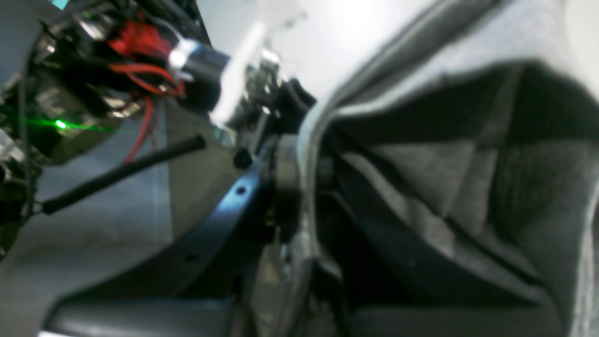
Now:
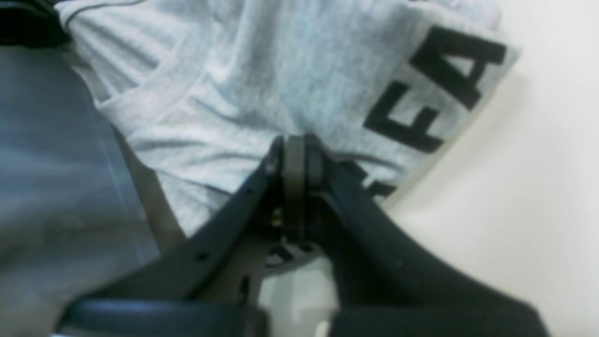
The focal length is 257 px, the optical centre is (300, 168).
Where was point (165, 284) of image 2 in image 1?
on the gripper
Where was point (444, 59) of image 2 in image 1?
out of view
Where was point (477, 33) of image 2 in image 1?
out of view
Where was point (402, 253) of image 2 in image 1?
on the gripper
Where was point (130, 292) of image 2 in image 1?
on the gripper
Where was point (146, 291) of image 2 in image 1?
on the gripper
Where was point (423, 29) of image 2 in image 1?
out of view
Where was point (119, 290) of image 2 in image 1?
on the gripper
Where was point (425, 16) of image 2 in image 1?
out of view
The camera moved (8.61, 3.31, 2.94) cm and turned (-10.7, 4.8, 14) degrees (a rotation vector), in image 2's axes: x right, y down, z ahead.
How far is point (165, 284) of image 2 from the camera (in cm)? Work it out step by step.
Same point in image 1: it moves with the camera, so can't triangulate
Estimated depth ≈ 5.0 cm
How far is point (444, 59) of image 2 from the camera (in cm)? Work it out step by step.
Same point in image 1: out of view, so can't triangulate
Estimated depth ≈ 9.0 cm
